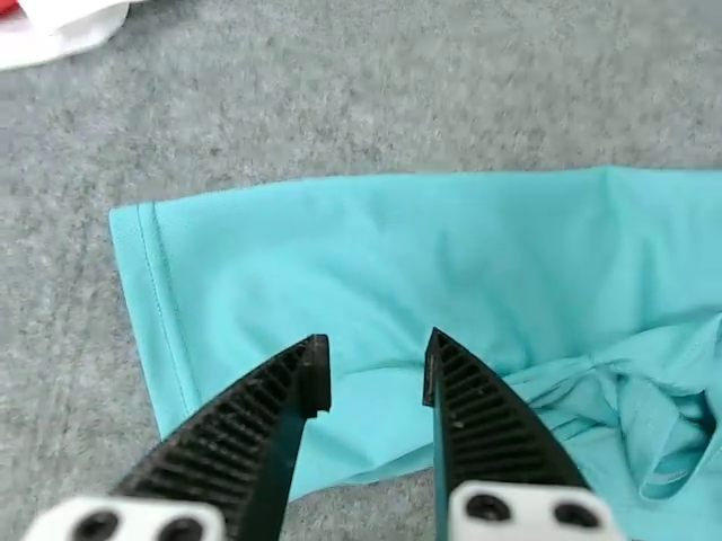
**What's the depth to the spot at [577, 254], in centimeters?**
That's 25.0 centimeters.

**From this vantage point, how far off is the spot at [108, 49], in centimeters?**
It's roughly 27.3 centimeters from the lens.

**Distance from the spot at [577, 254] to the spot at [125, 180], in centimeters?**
Roughly 22.8 centimeters.

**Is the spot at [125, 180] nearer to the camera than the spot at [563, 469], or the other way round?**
Closer: the spot at [563, 469]

